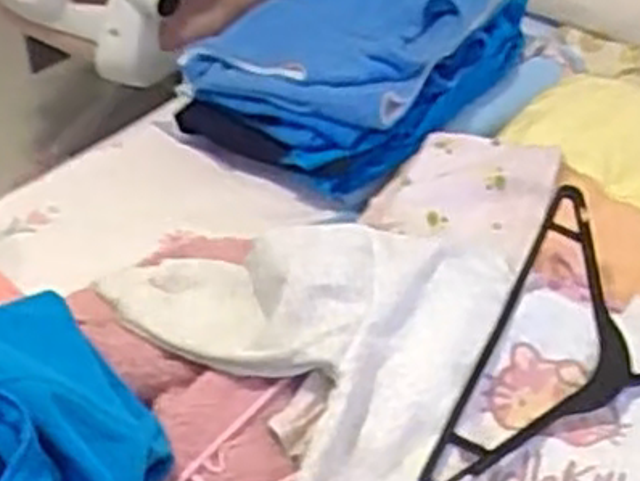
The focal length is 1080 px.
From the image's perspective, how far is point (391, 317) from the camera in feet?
3.182

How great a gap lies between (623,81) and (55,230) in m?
0.819

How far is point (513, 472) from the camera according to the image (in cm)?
93.3

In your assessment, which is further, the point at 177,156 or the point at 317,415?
the point at 177,156

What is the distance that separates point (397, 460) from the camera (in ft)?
3.057

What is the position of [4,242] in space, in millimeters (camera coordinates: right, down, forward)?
(-370, 2, 1266)

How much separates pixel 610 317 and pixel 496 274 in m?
0.123

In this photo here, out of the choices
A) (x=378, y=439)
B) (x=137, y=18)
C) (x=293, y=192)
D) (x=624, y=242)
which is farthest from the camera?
(x=137, y=18)

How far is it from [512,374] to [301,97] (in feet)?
1.571

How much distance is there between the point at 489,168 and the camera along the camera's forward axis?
1.230m

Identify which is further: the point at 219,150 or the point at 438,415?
the point at 219,150

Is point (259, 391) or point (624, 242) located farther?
point (624, 242)

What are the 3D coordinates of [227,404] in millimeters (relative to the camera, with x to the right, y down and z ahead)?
(-80, 142, 943)

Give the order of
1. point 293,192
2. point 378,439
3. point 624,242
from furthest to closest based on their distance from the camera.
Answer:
point 293,192, point 624,242, point 378,439

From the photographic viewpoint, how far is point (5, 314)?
95.4cm

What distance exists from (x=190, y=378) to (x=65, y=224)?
40.2 centimetres

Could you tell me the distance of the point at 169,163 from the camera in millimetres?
1389

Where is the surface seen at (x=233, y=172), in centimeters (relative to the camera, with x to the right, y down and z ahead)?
(-11.0, -8.7, 138.4)

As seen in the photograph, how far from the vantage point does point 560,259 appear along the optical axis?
1149 mm

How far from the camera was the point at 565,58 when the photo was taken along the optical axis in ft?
5.142

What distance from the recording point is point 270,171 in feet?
4.434

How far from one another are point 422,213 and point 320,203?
6.73 inches

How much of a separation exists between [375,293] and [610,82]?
711mm
